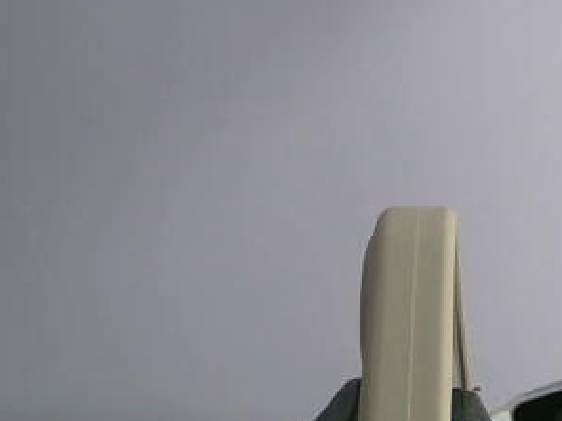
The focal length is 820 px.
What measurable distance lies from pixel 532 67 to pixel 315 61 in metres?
0.231

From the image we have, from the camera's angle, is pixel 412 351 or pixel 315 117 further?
pixel 315 117

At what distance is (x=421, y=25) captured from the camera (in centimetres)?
87.4

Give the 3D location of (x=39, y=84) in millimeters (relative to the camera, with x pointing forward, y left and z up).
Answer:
(880, 228, 119)

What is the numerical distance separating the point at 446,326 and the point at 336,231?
747 mm

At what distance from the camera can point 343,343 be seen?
850 millimetres

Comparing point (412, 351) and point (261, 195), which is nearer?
point (412, 351)

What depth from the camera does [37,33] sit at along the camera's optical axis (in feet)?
2.904

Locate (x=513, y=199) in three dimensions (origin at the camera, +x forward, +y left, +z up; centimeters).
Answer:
(86.4, -24.9, 1.4)

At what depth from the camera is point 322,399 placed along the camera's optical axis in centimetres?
84.6

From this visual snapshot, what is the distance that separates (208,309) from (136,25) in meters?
0.290

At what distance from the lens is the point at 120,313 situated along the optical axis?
2.811ft

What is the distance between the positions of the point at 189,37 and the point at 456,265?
0.787m

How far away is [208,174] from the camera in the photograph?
2.840 ft

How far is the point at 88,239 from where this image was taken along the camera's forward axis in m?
0.864

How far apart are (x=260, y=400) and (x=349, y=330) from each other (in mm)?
116

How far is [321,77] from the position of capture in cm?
87.2

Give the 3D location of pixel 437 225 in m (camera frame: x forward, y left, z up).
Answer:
(0.122, -0.023, -0.002)

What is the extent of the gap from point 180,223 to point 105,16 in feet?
0.708

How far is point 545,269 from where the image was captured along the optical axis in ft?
2.821
